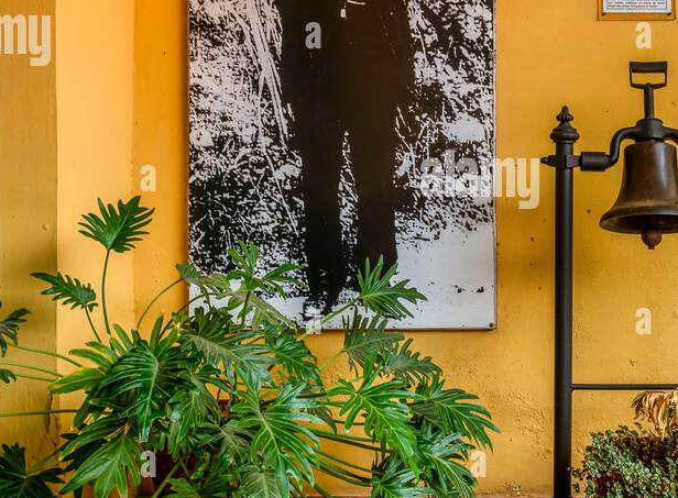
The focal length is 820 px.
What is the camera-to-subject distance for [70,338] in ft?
8.91

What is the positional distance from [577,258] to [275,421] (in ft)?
4.52

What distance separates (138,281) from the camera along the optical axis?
123 inches

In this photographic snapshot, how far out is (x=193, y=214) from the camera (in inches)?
120

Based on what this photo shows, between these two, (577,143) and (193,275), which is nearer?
(193,275)

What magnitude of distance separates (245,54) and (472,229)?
101 cm

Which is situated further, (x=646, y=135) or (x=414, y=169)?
(x=414, y=169)

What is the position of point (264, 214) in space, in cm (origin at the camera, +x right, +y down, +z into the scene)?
(-25, -12, 299)

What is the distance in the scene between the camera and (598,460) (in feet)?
6.74

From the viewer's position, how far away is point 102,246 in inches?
111

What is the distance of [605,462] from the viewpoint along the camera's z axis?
204 cm

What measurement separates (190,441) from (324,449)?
1.13m

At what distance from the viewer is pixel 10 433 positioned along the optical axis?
264 cm

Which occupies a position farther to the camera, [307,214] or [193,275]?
[307,214]

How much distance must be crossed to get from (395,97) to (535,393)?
118cm

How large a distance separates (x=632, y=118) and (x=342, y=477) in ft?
5.13

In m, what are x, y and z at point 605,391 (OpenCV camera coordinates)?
(0.96, 0.52, 2.84)

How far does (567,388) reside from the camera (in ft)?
7.95

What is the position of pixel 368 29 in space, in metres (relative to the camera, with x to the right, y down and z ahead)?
(0.11, -0.78, 2.89)

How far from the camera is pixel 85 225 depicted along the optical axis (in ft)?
8.89

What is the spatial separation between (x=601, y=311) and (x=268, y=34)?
154 cm
